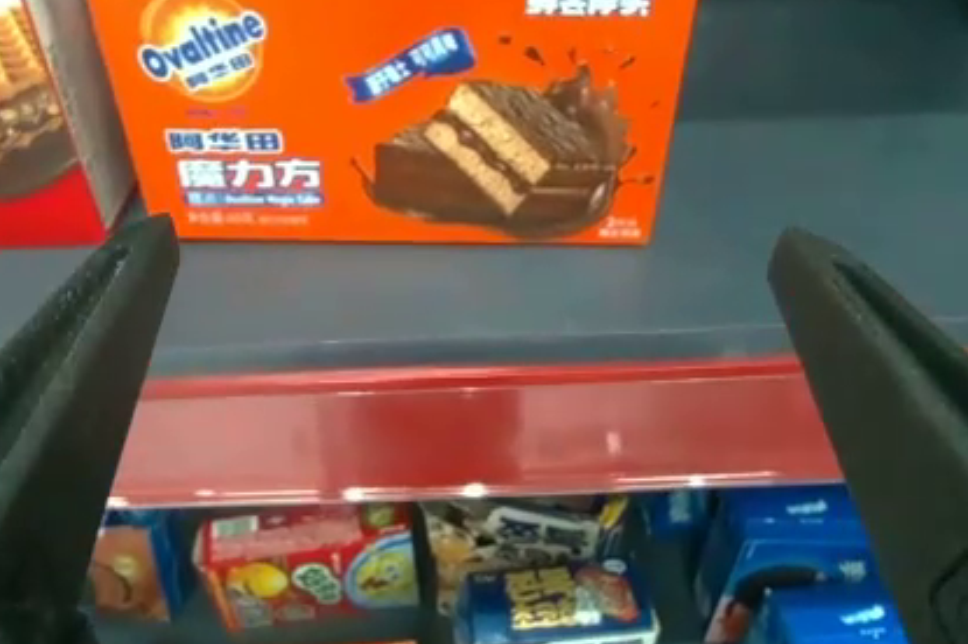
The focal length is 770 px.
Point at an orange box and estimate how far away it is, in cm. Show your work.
Position in the image: (395, 71)
Endpoints: (110, 75), (679, 75)
Size in the image = 679 − 110 = 569 px
Physical size ≈ 16.2 cm
Distance from the camera = focal length × physical size ÷ size in the image = 770 × 16.2 ÷ 569 = 21.9 cm
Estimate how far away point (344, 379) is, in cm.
20.8
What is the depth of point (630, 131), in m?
0.23
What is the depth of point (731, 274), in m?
0.24
